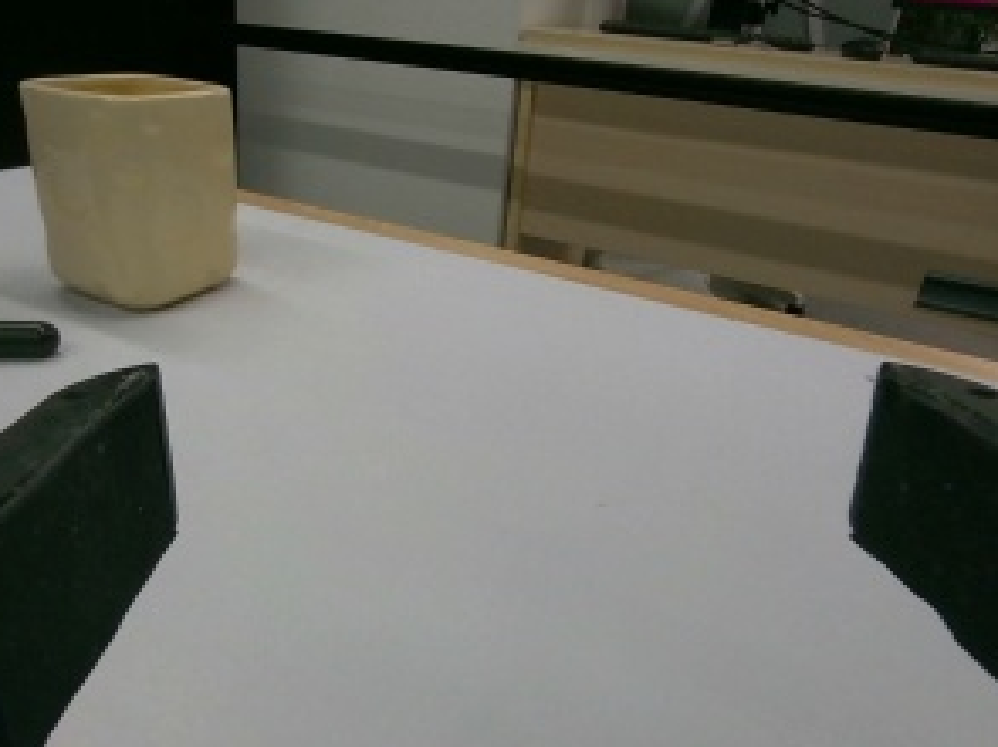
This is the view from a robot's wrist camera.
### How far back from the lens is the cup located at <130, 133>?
Looking through the camera, the cup located at <130, 133> is about 34.6 cm away.

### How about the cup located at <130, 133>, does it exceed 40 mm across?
yes

